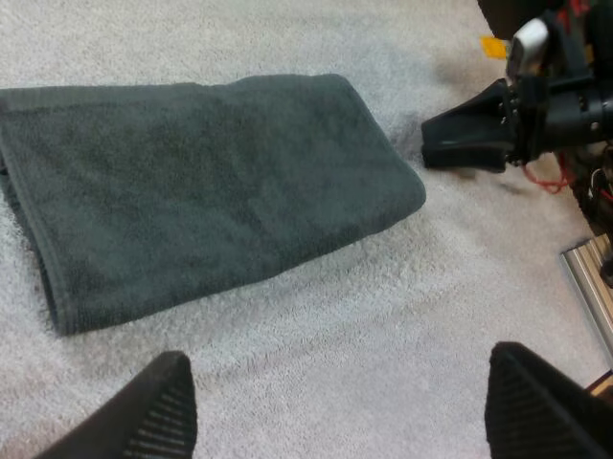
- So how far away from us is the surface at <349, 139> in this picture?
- 47.5 cm
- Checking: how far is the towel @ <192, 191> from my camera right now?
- 38.2 cm
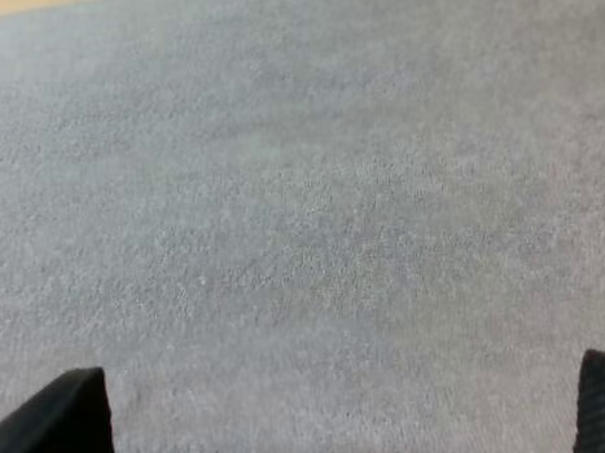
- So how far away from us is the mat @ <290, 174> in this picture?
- 49.7 cm
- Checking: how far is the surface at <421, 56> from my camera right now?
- 55.3 cm
